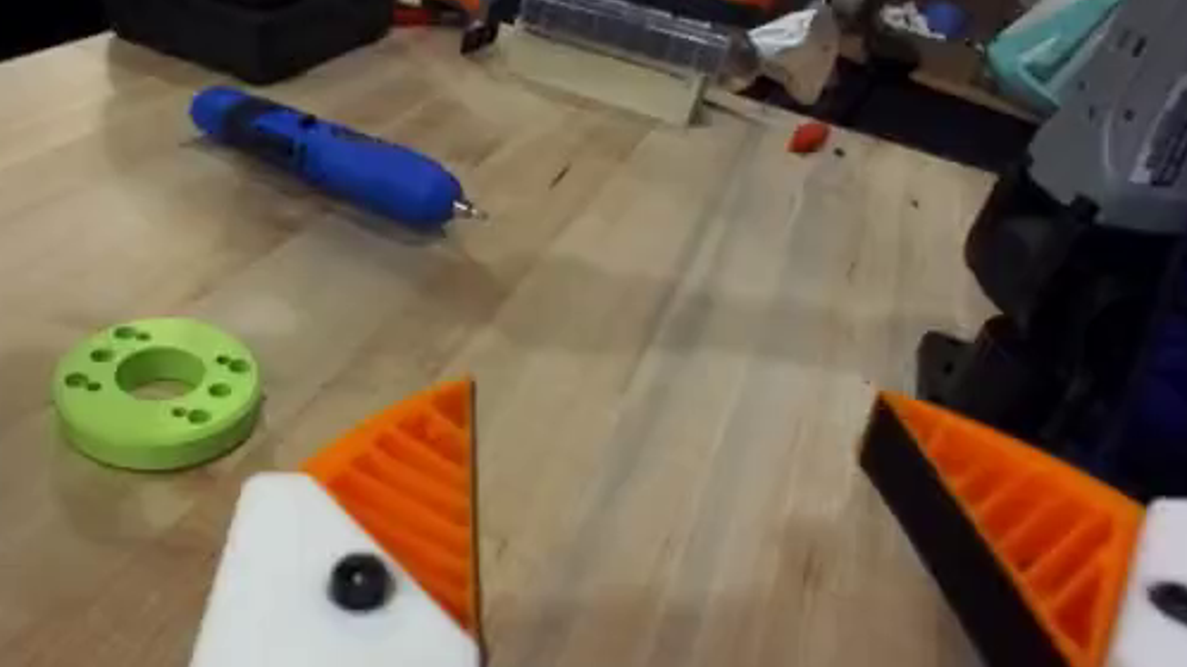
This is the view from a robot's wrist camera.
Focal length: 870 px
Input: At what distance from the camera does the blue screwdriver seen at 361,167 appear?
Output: About 55.9 cm
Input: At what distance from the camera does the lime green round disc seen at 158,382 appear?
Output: About 41.3 cm
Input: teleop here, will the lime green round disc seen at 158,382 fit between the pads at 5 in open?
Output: Yes
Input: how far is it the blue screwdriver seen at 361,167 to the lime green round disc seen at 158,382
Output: About 21.5 cm
